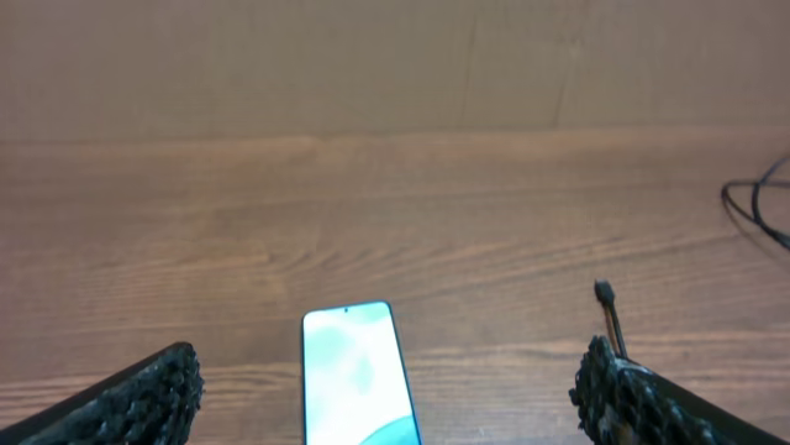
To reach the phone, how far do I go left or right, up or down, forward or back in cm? 3 left / 16 down / 13 forward
